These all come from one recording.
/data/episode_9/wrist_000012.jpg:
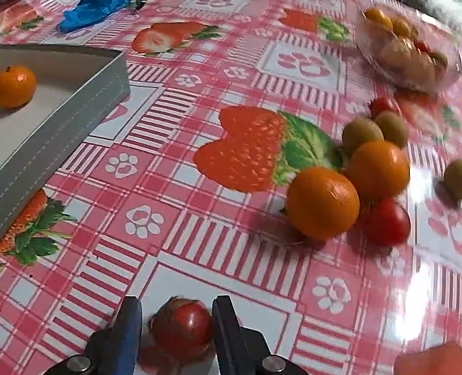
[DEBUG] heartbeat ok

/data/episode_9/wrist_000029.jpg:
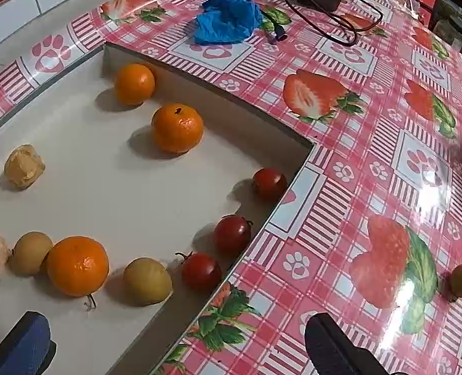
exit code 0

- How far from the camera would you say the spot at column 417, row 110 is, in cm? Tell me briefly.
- 31.3 centimeters, roughly.
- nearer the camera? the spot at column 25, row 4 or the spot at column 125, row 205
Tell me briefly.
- Going with the spot at column 125, row 205.
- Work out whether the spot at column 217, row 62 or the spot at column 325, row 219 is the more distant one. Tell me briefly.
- Looks like the spot at column 217, row 62.
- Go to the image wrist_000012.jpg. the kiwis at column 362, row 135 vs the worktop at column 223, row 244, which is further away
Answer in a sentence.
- That would be the kiwis.
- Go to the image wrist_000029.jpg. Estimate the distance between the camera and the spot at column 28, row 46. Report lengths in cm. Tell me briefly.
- Looks like 112.0 centimeters.
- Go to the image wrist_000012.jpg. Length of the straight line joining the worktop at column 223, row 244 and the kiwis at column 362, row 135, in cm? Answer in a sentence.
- I'd say 10.5 centimeters.
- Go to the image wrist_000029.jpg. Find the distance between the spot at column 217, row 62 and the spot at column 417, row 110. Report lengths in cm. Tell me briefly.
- ~23.6 centimeters
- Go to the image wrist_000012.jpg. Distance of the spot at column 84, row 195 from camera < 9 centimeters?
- No
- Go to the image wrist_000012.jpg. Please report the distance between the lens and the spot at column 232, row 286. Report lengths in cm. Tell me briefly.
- 12.9 centimeters from the camera.
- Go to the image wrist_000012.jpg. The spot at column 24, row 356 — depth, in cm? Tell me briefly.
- Approximately 9.6 centimeters.
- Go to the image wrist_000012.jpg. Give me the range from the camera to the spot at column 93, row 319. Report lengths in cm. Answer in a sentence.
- It's 11.3 centimeters away.
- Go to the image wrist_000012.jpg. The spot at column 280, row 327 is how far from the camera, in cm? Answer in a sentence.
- That's 11.9 centimeters.
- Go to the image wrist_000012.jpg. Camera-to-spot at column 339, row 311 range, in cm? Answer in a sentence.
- That's 12.5 centimeters.
